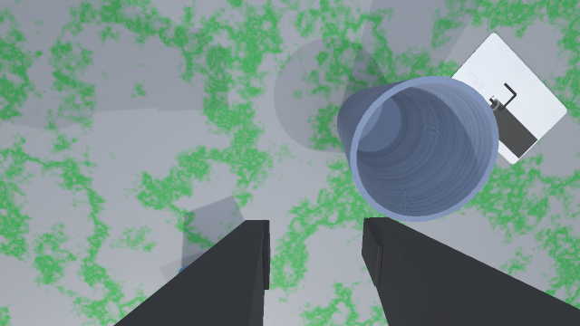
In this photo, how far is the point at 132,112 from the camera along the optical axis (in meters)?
0.231

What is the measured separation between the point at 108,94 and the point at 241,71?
0.093 metres

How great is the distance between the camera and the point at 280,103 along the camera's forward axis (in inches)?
9.22

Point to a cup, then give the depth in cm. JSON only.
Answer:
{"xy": [419, 146], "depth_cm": 21.2}

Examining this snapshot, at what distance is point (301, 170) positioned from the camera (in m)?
0.249

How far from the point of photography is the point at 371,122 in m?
0.237

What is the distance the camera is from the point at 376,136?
24.0 centimetres

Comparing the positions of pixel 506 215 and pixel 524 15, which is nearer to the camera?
pixel 524 15

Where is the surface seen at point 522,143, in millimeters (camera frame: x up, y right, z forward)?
(15, 175, 250)

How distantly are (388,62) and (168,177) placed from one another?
0.584ft

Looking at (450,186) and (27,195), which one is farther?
(27,195)

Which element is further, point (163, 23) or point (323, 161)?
point (323, 161)

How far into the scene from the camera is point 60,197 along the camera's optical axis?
0.246 meters

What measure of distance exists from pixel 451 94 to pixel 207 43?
154mm

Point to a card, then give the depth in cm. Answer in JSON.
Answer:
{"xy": [511, 96], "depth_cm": 23.9}

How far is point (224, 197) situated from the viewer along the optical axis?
0.252 metres

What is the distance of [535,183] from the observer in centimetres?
26.0

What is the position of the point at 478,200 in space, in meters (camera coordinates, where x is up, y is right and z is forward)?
(-0.030, 0.150, 0.262)

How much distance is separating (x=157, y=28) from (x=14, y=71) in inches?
3.92
